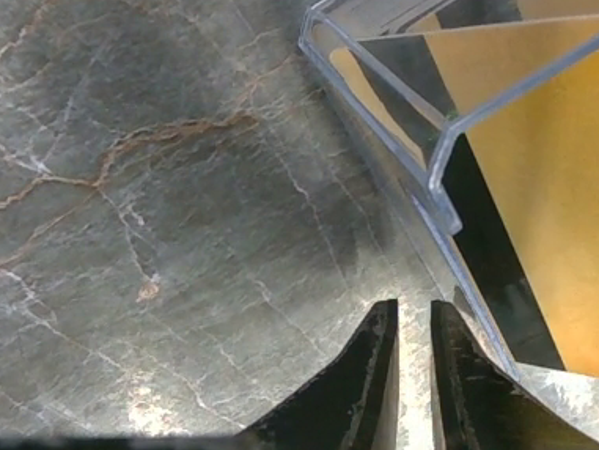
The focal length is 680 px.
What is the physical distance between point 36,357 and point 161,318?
2.4cm

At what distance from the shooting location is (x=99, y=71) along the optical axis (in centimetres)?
12.2

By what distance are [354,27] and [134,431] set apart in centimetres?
10.1

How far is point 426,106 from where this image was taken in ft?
0.362

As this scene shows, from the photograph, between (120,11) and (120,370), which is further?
(120,370)

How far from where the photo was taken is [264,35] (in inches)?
4.93

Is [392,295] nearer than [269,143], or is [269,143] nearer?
[269,143]

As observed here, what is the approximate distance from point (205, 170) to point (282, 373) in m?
0.056

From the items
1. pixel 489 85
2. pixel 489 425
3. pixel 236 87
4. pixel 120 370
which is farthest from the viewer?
pixel 120 370

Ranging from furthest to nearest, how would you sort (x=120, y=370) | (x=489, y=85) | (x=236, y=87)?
(x=120, y=370), (x=236, y=87), (x=489, y=85)

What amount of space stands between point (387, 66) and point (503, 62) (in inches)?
0.93

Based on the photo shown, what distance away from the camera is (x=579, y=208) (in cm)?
11.6

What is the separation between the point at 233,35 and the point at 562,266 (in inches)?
2.92

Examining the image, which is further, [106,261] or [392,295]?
[392,295]

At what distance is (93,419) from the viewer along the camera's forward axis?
15.7cm

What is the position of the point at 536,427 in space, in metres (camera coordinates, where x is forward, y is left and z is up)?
(0.076, -0.028, -0.024)

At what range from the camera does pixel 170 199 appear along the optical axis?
5.36 inches

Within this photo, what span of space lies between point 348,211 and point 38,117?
0.061m

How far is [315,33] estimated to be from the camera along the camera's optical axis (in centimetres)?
12.6

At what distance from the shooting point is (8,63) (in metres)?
0.118

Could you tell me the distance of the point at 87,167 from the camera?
0.424 ft

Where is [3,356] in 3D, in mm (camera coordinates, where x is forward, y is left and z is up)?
(144, 56, -26)

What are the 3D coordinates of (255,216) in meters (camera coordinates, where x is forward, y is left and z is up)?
(0.142, 0.008, 0.002)
